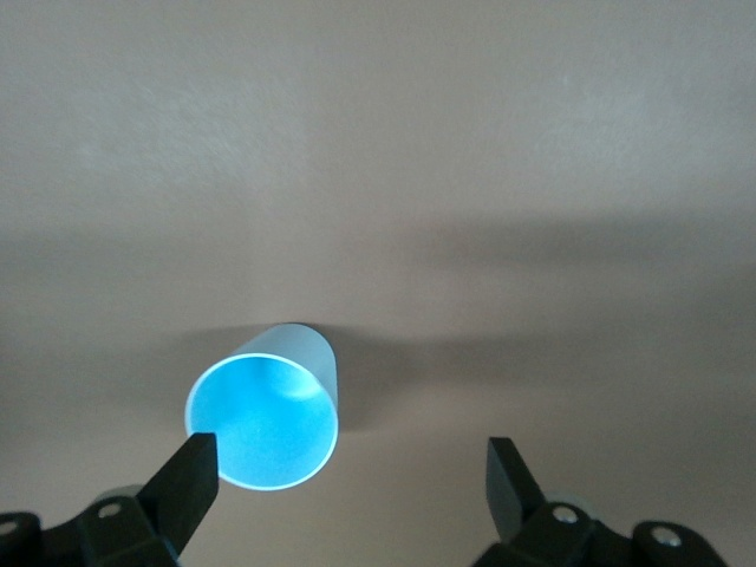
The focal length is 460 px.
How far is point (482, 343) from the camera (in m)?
0.312
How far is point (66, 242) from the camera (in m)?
0.291
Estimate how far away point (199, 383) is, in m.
0.226
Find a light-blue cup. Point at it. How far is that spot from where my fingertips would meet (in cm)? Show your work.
Where the fingertips would meet: at (352, 461), depth ≈ 16.4 cm
Light-blue cup: at (266, 401), depth ≈ 30.0 cm
Forward = object depth - fingertip depth = 30.0 - 16.4 = 13.6 cm
Right of the fingertips ≈ -6.5 cm
Down from the fingertips ≈ 1.2 cm
Total distance = sqrt(forward^2 + right^2 + down^2) = sqrt(13.6^2 + (-6.5)^2 + 1.2^2) = 15.1 cm
